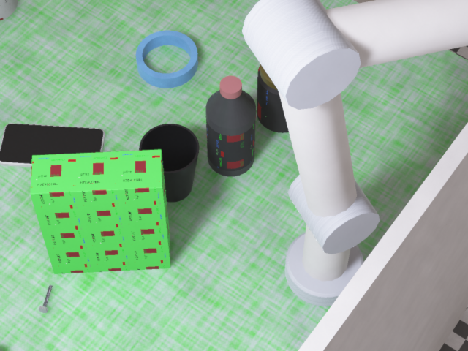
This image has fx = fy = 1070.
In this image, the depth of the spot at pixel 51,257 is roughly 144 cm.
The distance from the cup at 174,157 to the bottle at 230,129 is 12 cm.
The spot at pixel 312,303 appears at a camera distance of 146 cm.
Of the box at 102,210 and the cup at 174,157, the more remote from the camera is the cup.
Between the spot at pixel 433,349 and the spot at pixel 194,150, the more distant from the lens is the spot at pixel 433,349.
